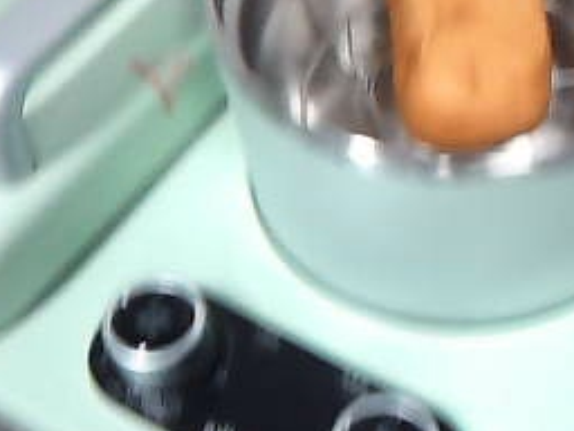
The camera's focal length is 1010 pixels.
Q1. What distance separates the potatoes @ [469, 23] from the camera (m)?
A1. Its depth is about 0.300 m.

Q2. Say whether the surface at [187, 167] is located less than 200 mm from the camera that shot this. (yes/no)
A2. no

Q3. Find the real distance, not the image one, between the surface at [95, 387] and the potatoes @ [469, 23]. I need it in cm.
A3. About 16.5 cm.

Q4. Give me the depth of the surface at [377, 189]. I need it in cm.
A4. 27.7 cm or so.

